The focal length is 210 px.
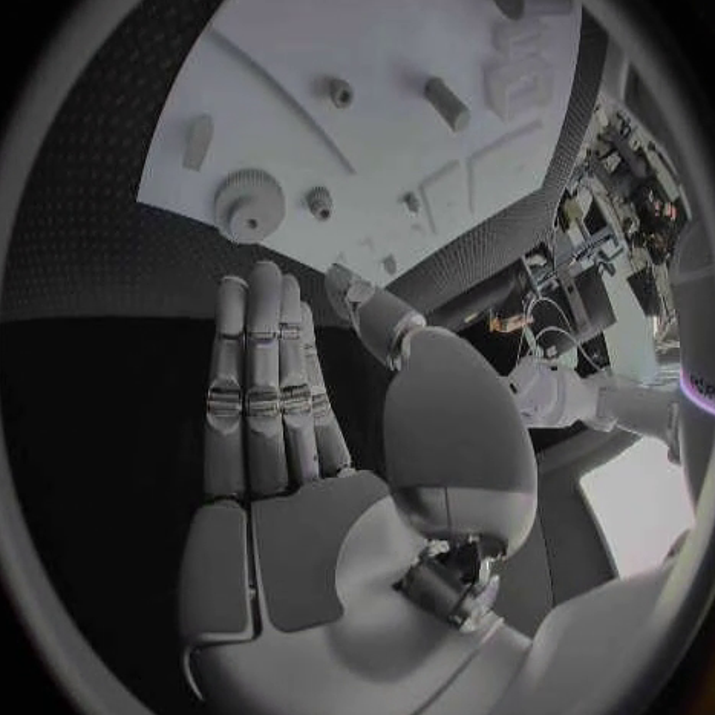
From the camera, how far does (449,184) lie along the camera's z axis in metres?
0.195

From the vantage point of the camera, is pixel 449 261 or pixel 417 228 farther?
pixel 449 261

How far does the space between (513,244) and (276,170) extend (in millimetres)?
589

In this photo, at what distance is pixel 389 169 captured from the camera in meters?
0.165

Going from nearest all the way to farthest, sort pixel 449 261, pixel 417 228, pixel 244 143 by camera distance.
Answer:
1. pixel 244 143
2. pixel 417 228
3. pixel 449 261

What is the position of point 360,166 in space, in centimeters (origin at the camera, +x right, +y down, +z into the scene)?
(0.3, -13.1, 14.7)

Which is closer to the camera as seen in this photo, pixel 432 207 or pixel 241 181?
pixel 241 181

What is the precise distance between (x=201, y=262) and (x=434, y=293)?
0.564 meters

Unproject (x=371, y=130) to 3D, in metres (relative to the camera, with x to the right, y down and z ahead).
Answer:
(0.011, -0.138, 0.120)

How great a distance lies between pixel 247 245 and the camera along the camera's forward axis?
18.7cm

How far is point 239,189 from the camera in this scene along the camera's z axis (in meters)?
0.123

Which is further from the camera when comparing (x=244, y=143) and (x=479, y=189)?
(x=479, y=189)

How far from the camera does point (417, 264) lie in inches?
14.84

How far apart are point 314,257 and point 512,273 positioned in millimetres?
1397

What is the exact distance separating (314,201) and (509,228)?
1.430ft

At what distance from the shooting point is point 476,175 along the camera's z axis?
7.53 inches

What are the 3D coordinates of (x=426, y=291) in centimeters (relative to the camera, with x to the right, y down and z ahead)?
(18.9, -14.4, 53.6)

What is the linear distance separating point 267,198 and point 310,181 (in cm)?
4.1

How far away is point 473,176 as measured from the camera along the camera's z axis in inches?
7.58

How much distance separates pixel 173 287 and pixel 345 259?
22.3cm

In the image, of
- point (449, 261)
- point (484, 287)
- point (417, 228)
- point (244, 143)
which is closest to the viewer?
point (244, 143)

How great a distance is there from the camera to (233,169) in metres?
0.112

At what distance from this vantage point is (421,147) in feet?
0.484
